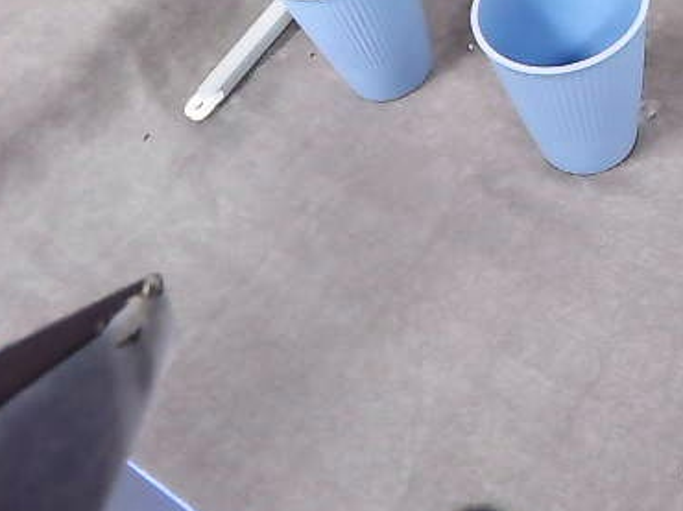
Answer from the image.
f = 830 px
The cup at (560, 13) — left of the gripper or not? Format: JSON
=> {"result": false}
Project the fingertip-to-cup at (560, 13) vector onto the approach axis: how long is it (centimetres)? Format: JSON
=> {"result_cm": 31.3}
